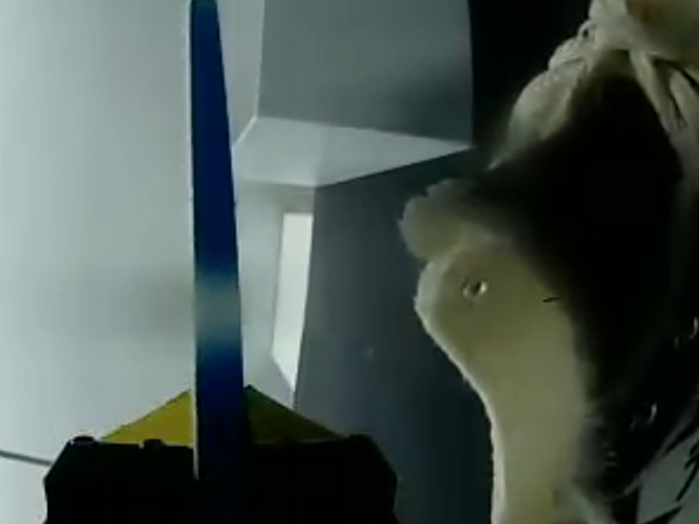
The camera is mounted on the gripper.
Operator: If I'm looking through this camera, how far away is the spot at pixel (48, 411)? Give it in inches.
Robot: roughly 55.9 inches
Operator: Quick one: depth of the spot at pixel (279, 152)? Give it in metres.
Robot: roughly 0.379 metres
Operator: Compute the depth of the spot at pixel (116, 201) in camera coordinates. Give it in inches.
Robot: roughly 55.7 inches
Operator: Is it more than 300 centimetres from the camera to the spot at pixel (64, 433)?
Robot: no
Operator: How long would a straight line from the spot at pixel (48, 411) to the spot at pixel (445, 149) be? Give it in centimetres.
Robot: roughly 163.7 centimetres
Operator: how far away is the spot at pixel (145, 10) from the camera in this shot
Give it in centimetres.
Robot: roughly 134.6 centimetres
